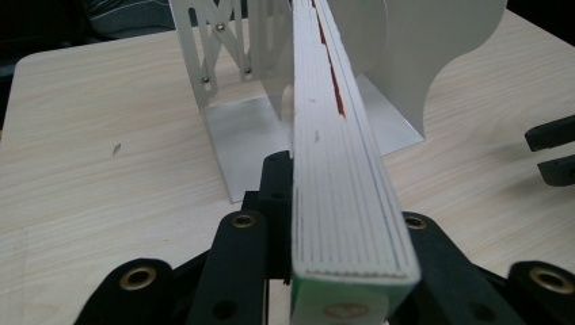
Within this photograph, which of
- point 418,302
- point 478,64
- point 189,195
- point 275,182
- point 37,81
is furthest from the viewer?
point 478,64

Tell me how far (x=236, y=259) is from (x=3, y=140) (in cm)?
38.3

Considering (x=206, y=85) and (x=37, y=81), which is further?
(x=37, y=81)

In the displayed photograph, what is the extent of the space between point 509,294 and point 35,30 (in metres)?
1.674

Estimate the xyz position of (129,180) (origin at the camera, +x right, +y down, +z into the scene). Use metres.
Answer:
(-0.155, 0.018, 0.288)

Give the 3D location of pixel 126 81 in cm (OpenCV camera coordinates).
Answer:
(-20.7, -10.4, 37.6)

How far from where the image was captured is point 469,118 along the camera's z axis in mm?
365

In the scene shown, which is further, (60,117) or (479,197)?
(60,117)

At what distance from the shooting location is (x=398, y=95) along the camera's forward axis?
0.356m

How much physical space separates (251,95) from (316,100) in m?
0.288

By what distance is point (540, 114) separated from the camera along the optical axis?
37.6 cm

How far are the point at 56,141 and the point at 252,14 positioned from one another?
0.814 ft

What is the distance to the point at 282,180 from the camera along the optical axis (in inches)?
3.79

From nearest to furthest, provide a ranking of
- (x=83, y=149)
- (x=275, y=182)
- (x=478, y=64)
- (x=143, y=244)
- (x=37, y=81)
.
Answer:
(x=275, y=182), (x=143, y=244), (x=83, y=149), (x=37, y=81), (x=478, y=64)

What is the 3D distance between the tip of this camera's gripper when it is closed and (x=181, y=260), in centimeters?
17.9

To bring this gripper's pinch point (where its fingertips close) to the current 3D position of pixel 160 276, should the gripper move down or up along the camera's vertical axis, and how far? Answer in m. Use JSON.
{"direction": "down", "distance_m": 0.018}

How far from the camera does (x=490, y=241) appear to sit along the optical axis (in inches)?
10.48

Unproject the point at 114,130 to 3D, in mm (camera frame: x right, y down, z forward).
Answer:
(-193, -36, 326)

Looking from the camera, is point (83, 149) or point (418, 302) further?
point (83, 149)

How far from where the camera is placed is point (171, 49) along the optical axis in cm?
42.3

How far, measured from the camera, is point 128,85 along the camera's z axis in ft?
1.218

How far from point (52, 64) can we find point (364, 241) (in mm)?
490

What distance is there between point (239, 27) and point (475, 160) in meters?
0.291

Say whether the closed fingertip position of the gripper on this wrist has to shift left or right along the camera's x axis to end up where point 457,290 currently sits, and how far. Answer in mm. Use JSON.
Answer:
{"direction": "right", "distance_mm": 24}

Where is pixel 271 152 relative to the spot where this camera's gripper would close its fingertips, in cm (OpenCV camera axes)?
(-2.6, -1.9, 20.3)

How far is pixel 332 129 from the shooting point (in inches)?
3.43

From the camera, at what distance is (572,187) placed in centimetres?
30.7
